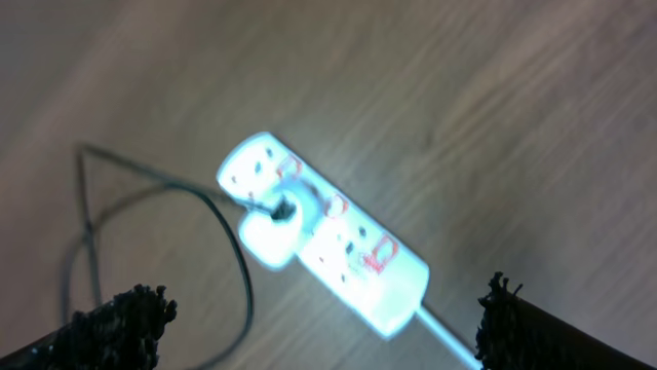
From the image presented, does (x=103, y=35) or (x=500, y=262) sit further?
(x=103, y=35)

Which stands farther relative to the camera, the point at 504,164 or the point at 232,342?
the point at 232,342

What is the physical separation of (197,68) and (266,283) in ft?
0.779

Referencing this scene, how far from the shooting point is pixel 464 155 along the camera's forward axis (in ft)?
0.962

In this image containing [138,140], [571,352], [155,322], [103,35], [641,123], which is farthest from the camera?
[103,35]

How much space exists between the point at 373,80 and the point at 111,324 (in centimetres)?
29.2

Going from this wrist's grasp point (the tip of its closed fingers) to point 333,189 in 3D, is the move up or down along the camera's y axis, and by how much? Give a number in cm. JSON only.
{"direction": "up", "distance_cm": 2.9}

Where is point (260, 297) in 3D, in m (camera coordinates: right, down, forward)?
(-0.062, 0.108, 0.317)

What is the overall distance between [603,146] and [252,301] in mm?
335

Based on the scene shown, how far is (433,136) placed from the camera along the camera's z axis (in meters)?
0.300

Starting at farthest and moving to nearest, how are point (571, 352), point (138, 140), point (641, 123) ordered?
point (138, 140) → point (641, 123) → point (571, 352)

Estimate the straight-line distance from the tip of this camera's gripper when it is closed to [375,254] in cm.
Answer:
18.5

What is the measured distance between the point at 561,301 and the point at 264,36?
0.364 metres

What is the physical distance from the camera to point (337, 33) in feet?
1.083

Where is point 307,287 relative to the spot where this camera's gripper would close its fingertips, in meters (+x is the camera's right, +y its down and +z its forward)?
(-0.017, 0.061, 0.214)

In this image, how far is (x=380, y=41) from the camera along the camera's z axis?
32.0 centimetres

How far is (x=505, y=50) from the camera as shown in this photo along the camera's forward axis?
11.62 inches

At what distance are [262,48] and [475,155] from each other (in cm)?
23.5

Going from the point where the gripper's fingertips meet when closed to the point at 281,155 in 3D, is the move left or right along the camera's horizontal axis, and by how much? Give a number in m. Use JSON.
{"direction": "left", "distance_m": 0.040}

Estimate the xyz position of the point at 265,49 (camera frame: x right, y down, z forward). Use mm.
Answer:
(-62, -138, 344)

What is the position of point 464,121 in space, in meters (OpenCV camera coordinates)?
(0.124, -0.055, 0.296)

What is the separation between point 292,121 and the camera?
1.081ft

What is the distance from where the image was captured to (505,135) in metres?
0.288

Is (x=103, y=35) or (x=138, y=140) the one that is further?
(x=103, y=35)

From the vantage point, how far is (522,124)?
286mm

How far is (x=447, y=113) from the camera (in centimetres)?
30.0
